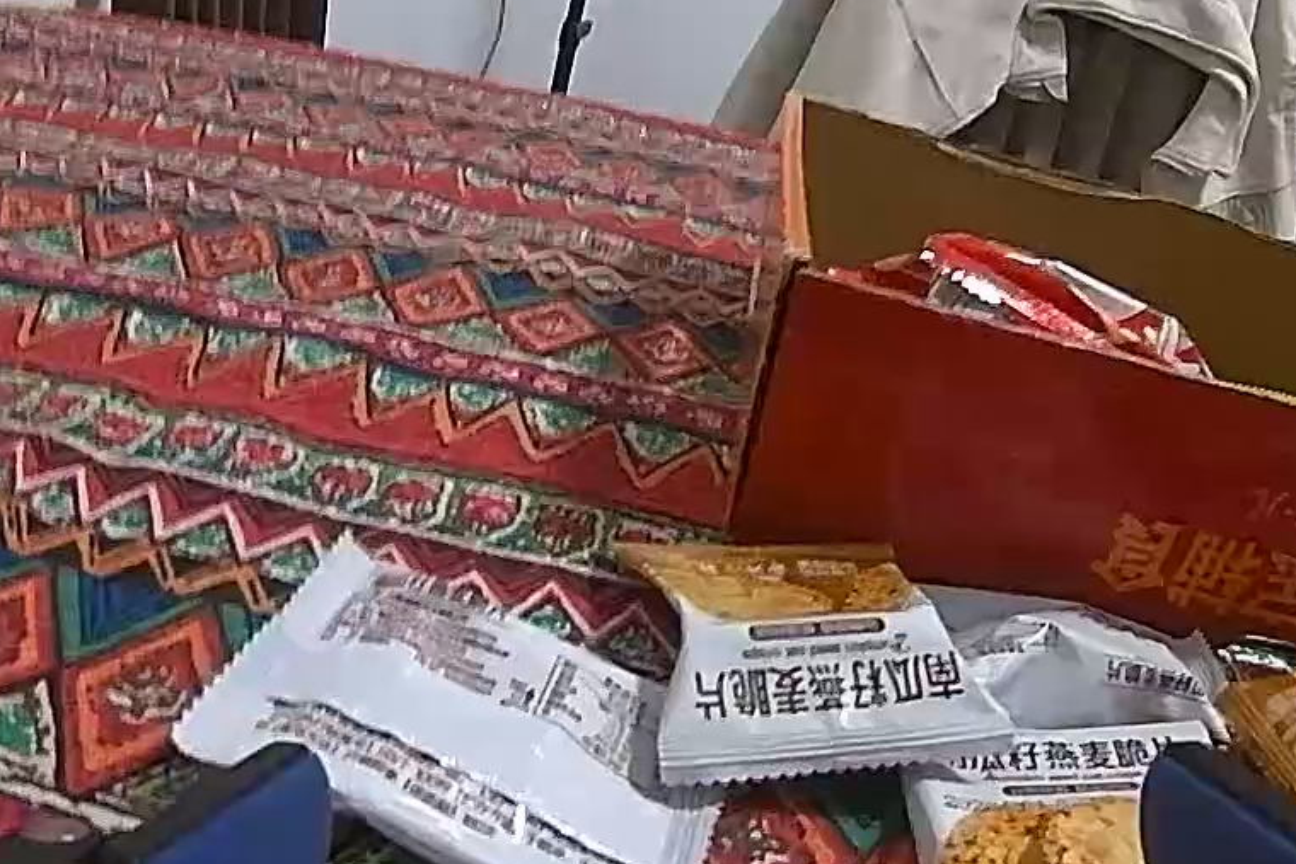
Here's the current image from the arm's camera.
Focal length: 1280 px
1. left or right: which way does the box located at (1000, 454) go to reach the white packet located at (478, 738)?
left
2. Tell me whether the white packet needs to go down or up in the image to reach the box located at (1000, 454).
up
